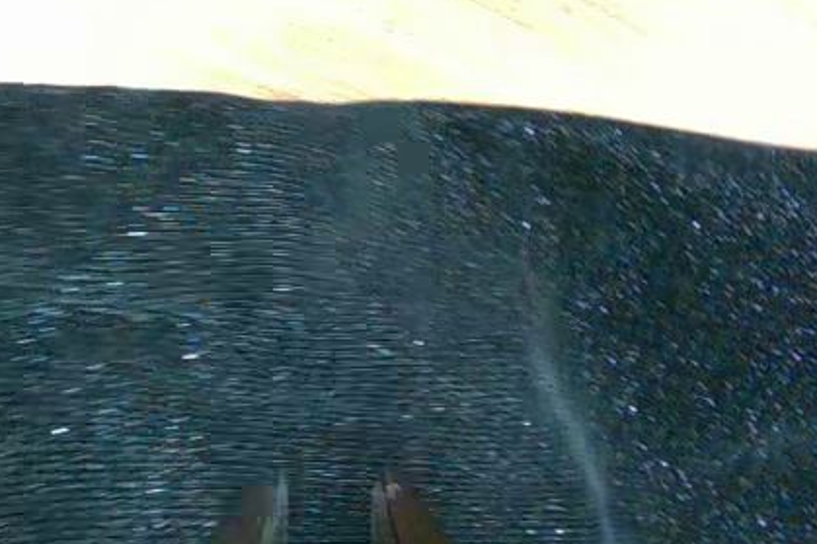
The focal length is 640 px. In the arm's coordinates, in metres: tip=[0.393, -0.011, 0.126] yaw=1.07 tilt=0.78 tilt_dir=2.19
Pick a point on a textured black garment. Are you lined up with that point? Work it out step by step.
Textured black garment: at (90, 303)
Going straight down, the gripper lands at: (176, 456)
Gap right in the image ~ -0.031 m
Gap up in the image ~ 0.051 m
Image right, in the arm's axes = (cos(yaw), sin(yaw)) = (cos(1.07), sin(1.07)) = (0.480, 0.877)
Image up, in the arm's axes = (-sin(yaw), cos(yaw)) = (-0.877, 0.480)
Move = gap right * image right + gap up * image up = -0.031 * (0.480, 0.877) + 0.051 * (-0.877, 0.480) = (-0.060, -0.003) m
Goal = tip + move = (0.393, -0.011) + (-0.060, -0.003) = (0.333, -0.014) m
Length of the move = sqrt((-0.060)**2 + (-0.003)**2) = 0.060 m
Lined up (within 0.02 m)? 0.060 >= 0.02, so no
